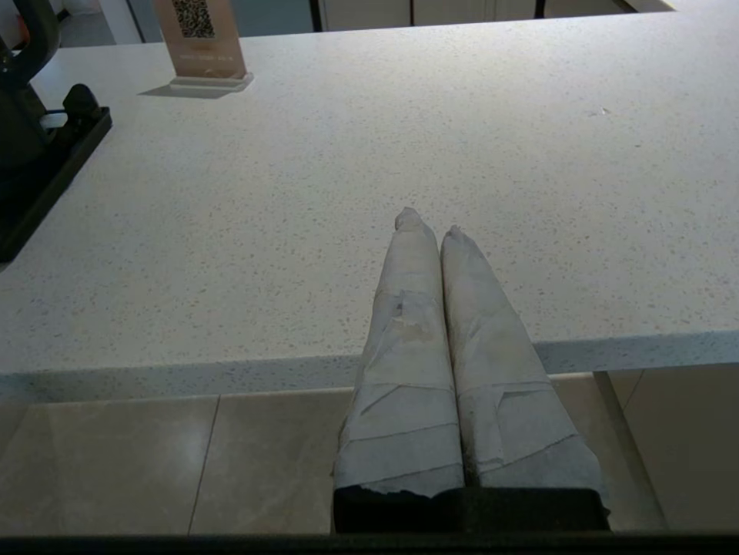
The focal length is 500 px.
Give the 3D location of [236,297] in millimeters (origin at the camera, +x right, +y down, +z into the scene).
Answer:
(-100, 15, 383)

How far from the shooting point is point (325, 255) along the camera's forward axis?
1.341ft

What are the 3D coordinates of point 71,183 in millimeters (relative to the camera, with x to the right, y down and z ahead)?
(-300, -95, 514)

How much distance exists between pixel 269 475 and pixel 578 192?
39.16 inches

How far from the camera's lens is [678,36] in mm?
670

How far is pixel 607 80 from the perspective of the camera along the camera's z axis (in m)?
0.59

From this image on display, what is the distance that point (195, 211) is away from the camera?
463 millimetres

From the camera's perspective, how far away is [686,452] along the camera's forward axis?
2.997 ft

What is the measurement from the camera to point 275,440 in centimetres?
122.3

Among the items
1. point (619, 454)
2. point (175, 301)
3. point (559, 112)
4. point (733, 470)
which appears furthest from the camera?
point (619, 454)

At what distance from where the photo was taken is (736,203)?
0.42 meters

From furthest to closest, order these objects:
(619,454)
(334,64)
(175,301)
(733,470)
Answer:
(619,454)
(733,470)
(334,64)
(175,301)

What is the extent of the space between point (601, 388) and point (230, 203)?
3.720 feet

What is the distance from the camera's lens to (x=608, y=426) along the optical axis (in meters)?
1.18

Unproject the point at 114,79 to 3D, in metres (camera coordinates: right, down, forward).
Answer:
(-0.343, -0.266, 0.685)

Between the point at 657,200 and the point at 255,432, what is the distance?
107.4cm

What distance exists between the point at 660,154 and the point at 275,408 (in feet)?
3.50

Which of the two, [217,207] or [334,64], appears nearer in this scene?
[217,207]

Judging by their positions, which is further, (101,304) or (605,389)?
(605,389)

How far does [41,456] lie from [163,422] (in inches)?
11.39

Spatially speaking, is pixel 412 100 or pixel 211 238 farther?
pixel 412 100

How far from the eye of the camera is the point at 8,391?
362mm

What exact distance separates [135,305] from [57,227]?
0.484 feet
